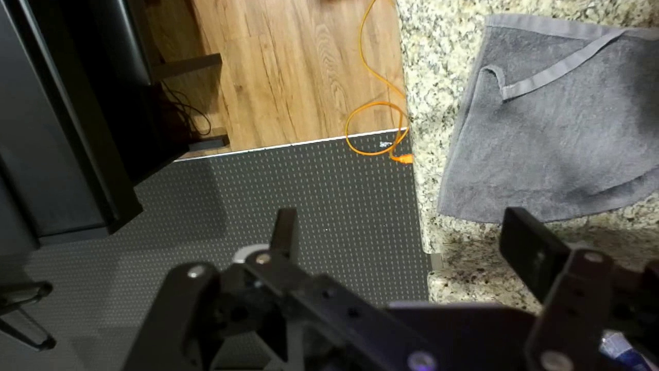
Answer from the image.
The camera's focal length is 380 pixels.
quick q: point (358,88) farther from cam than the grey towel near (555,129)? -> Yes
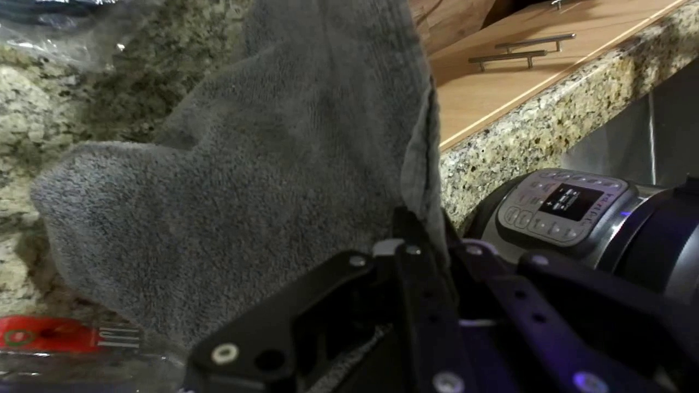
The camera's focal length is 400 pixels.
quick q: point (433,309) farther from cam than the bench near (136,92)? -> No
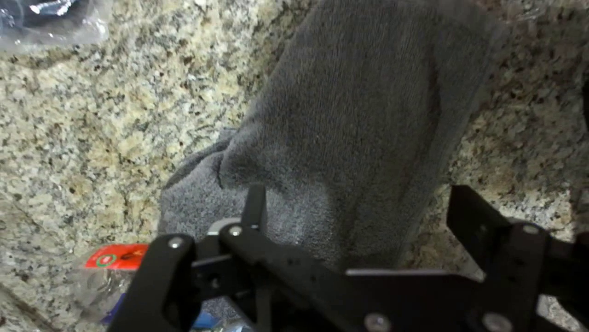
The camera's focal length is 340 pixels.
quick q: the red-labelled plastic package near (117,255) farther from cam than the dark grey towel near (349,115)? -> Yes
